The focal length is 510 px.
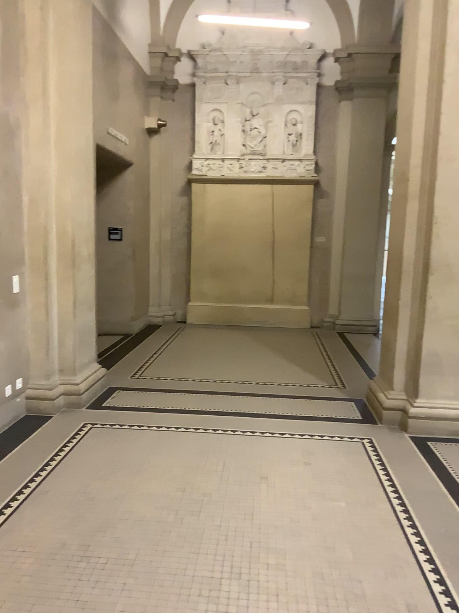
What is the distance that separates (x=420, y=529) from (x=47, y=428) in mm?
2838

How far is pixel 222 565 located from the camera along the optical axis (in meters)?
2.51

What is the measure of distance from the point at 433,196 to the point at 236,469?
106 inches

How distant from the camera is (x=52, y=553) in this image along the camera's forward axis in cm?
255

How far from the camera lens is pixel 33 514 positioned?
2873 millimetres

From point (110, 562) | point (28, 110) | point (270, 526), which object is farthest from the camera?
point (28, 110)

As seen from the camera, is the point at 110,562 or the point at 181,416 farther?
the point at 181,416

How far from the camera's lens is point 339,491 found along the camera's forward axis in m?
3.26

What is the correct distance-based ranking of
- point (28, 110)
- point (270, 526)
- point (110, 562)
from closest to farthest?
point (110, 562) < point (270, 526) < point (28, 110)

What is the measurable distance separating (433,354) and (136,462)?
255cm

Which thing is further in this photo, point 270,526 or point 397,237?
point 397,237

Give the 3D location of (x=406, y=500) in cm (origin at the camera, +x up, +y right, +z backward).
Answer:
(-124, 110, -315)

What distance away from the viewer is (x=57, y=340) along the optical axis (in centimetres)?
470

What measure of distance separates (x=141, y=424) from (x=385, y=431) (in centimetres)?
207

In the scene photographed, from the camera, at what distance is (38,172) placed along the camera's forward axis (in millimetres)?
4352

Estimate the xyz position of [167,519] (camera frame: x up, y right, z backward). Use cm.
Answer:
(-124, -35, -288)

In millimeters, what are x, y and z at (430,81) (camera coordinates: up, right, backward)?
(1738, 1609, -4051)

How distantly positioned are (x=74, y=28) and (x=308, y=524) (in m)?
4.44

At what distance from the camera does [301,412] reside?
473 cm

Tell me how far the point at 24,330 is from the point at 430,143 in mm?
3790

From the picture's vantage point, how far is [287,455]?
12.4 feet

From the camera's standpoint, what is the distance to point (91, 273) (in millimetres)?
4824
